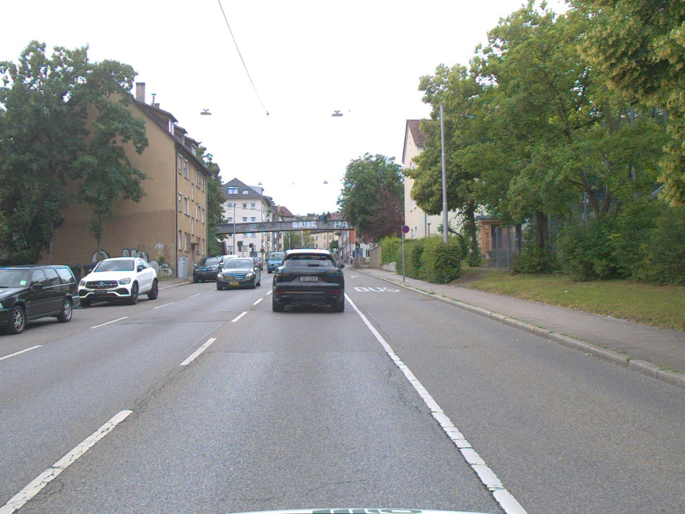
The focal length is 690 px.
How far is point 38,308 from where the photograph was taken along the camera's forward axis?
604 inches

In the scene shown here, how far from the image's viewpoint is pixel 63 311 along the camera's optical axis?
1722 centimetres

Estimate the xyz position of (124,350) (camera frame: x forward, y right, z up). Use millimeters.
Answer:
(11665, -3701, -1508)

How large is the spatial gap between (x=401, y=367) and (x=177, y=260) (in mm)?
44339

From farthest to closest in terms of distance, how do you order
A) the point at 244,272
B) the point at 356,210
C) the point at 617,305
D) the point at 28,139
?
1. the point at 356,210
2. the point at 28,139
3. the point at 244,272
4. the point at 617,305

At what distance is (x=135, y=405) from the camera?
7119 mm

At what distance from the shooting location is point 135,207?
169 feet

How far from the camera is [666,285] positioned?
19062mm

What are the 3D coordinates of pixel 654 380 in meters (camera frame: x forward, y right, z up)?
(8.55, 3.82, -1.44)

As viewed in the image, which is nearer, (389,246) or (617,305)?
(617,305)

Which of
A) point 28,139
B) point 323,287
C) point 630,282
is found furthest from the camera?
point 28,139

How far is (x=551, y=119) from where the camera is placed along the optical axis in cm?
2716

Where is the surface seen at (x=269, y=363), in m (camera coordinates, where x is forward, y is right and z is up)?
(9.91, -1.05, -1.46)

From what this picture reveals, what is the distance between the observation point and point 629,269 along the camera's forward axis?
2162 centimetres

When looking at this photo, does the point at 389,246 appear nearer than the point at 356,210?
Yes

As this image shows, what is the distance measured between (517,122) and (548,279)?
5.73 metres

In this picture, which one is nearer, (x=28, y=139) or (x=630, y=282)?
(x=630, y=282)

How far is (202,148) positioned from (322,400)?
224 ft

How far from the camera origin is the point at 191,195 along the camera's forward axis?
58.2 meters

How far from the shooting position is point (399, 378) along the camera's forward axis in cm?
882

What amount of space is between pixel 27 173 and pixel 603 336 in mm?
46743

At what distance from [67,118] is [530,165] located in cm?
3405

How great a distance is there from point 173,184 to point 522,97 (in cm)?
3385
